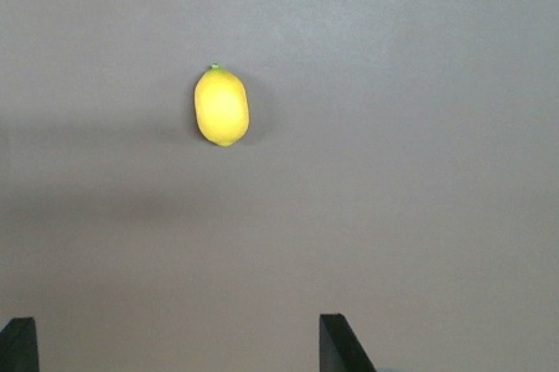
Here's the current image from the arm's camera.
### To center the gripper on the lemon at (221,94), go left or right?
Right.

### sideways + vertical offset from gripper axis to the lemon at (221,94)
0.025 m right / 0.074 m up.

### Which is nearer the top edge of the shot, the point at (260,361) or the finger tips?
The finger tips.

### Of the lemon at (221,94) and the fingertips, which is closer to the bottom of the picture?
The fingertips.

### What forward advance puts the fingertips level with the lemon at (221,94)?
0.362 m.

